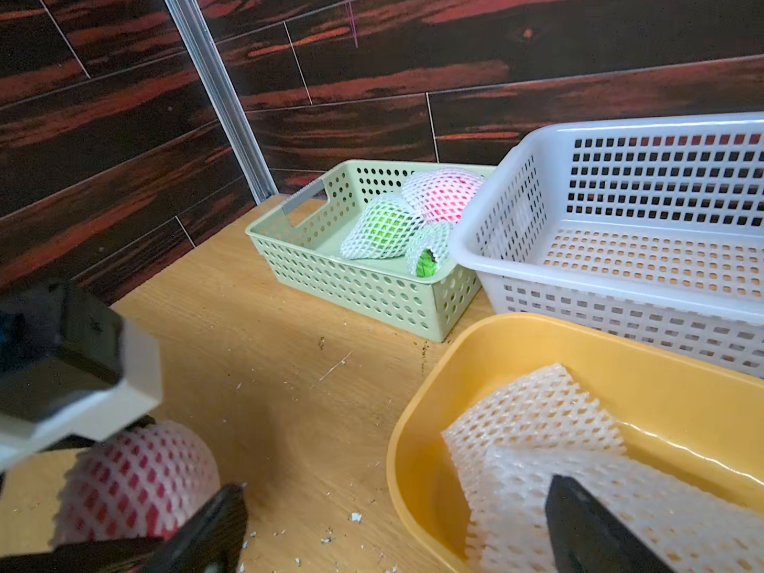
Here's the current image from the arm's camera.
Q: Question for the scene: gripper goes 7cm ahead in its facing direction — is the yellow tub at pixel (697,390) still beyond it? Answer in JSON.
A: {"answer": true}
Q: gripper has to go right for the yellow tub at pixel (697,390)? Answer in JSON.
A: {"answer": true}
